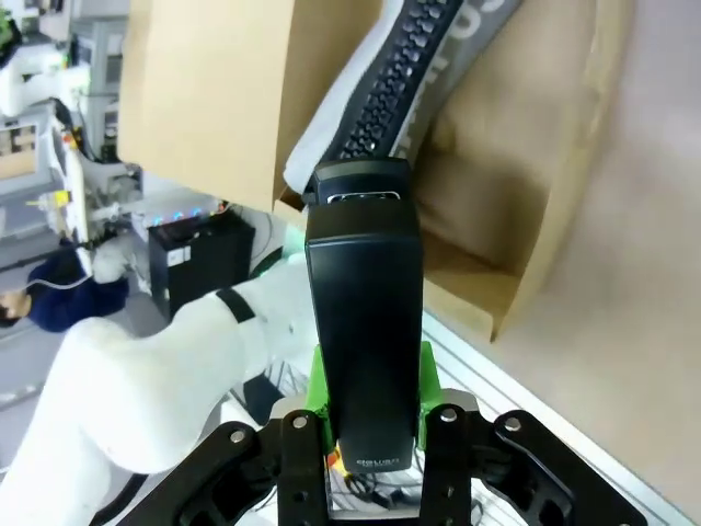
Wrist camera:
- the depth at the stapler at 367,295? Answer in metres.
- around 0.099m
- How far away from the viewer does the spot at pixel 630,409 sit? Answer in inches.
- around 8.8in
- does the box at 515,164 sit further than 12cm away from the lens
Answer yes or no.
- yes
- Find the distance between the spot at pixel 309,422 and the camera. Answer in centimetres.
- around 10.7cm
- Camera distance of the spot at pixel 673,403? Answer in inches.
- around 7.9in
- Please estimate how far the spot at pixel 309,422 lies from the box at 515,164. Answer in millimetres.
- around 211mm
